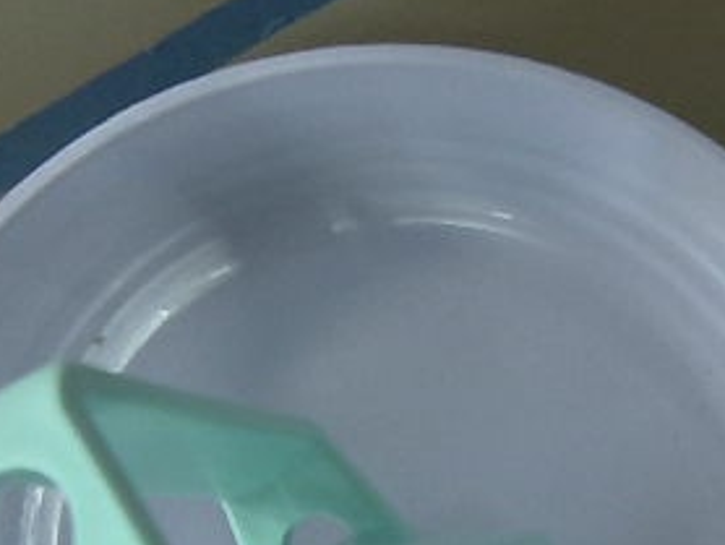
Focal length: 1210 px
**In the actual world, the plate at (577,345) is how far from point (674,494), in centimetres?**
around 3.4 cm

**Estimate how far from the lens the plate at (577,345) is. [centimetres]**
around 22.5 cm

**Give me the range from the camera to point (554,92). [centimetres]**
around 21.7 cm

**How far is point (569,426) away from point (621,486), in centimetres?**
around 1.5 cm

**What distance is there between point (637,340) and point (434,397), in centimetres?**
around 4.0 cm

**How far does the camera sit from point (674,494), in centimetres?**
around 22.2 cm

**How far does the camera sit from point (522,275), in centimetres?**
around 22.6 cm

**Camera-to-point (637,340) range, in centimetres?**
around 22.3 cm

